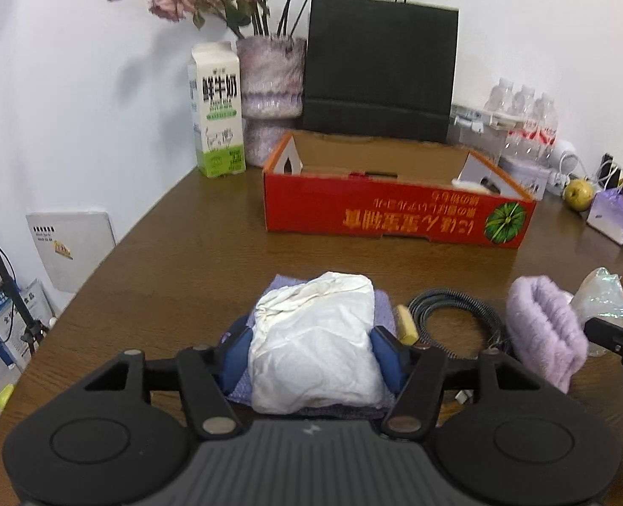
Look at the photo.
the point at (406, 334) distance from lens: 8.2 in
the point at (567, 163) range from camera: 21.2 in
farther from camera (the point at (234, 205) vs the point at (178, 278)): the point at (234, 205)
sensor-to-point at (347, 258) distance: 12.8 in
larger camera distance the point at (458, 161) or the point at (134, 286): the point at (458, 161)
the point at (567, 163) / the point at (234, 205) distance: 28.6 in
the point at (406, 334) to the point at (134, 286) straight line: 9.8 in
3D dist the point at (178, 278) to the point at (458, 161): 19.4 in
